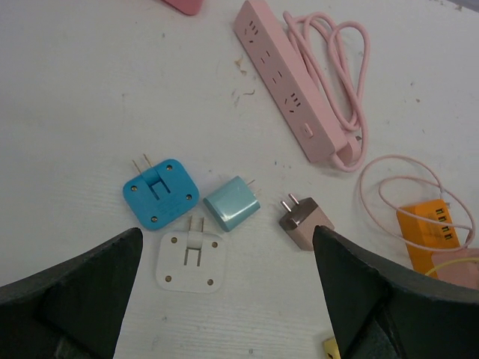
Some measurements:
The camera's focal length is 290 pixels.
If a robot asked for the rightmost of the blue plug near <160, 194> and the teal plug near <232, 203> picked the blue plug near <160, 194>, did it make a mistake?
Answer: yes
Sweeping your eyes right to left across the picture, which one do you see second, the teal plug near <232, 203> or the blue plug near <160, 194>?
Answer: the blue plug
